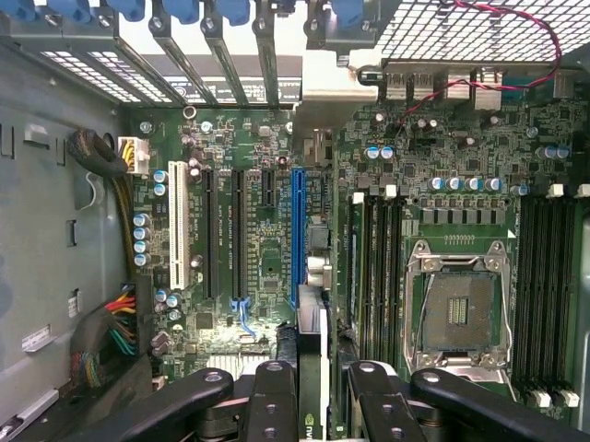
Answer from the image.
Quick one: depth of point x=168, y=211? 0.251 meters
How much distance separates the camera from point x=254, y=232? 0.256 meters
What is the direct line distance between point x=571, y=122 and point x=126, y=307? 0.329 meters
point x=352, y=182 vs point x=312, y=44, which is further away Point x=352, y=182
